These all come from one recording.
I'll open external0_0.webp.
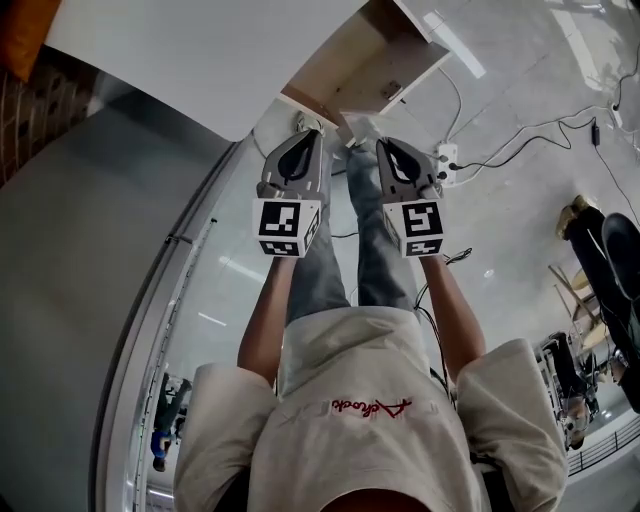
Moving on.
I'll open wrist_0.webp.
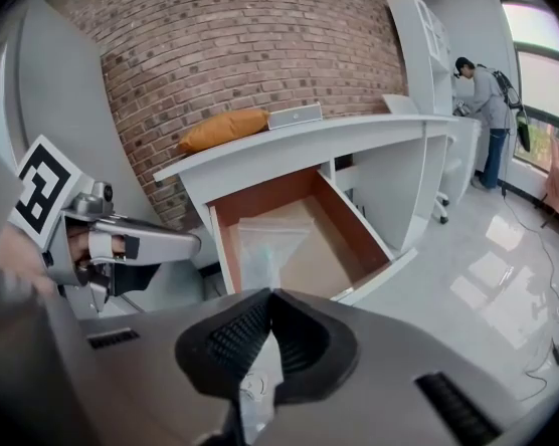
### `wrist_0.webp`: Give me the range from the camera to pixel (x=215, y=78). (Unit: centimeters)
50.8 centimeters

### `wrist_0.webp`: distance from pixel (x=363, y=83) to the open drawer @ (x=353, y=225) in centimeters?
115.9 centimeters

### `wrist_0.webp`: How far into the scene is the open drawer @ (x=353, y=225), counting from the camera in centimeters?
32.3 centimeters

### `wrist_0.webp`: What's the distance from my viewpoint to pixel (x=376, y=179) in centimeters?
74.5 centimeters

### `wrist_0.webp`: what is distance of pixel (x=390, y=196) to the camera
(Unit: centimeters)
70.6 centimeters

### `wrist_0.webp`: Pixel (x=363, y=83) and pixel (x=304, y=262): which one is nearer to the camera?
Pixel (x=304, y=262)

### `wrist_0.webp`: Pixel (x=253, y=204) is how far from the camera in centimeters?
39.7 centimeters

